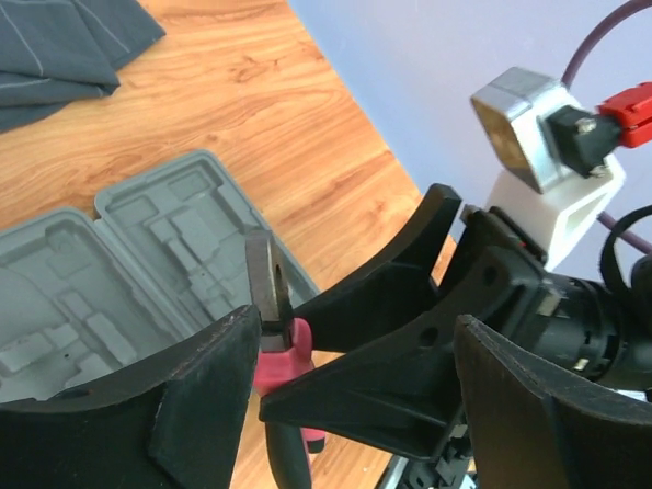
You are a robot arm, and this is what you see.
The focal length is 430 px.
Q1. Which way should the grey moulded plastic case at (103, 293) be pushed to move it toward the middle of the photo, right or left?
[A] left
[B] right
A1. [B] right

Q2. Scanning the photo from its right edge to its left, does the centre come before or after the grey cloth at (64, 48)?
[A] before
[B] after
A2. [A] before

